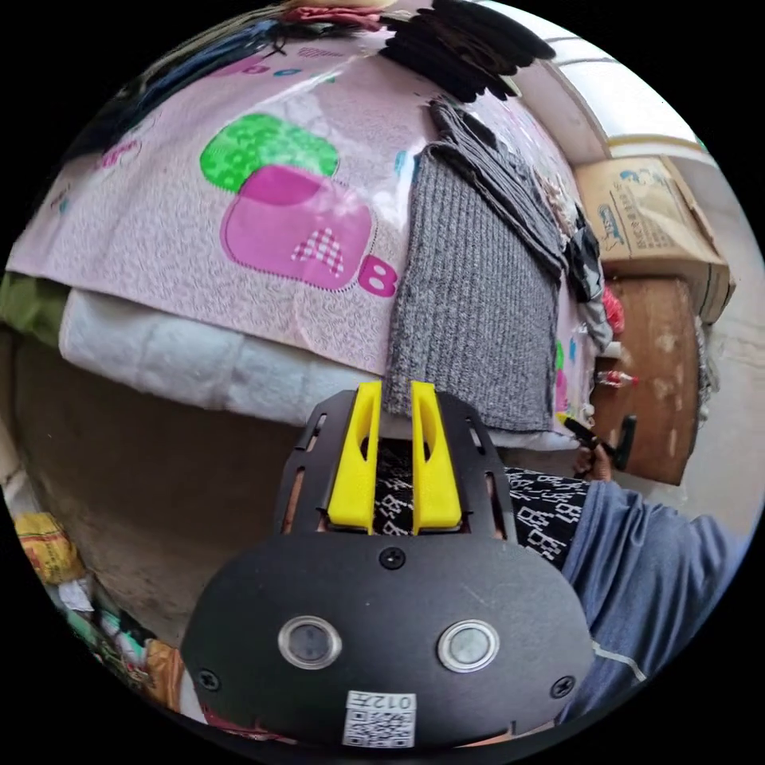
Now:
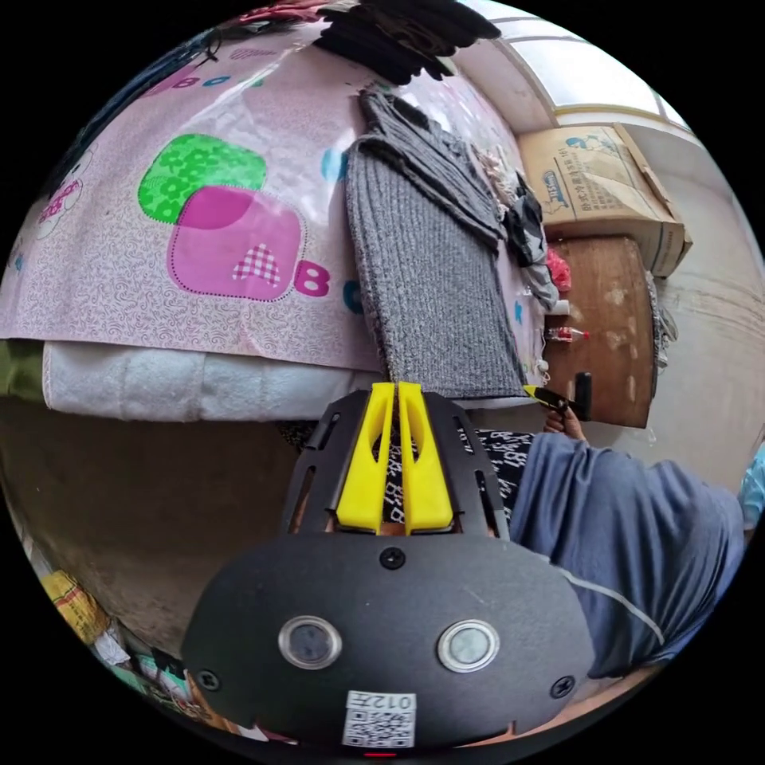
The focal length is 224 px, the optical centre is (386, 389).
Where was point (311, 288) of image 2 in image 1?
[376, 287]
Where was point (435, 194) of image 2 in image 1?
[504, 213]
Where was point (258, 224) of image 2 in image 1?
[326, 209]
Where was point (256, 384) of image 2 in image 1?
[297, 381]
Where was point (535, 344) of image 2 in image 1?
[584, 386]
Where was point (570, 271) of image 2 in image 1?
[623, 312]
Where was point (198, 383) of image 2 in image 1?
[228, 367]
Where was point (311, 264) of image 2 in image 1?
[378, 261]
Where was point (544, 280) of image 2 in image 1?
[600, 318]
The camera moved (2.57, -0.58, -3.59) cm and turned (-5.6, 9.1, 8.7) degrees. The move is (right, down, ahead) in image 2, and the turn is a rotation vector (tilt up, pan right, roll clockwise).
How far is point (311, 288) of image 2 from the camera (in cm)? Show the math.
Match in image 1: (376, 287)
Lens distortion: too large to triangulate
Depth by eye ~ 24.8 cm
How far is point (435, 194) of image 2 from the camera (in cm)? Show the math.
Match in image 1: (504, 213)
Lens distortion: too large to triangulate
Depth by eye ~ 36.0 cm
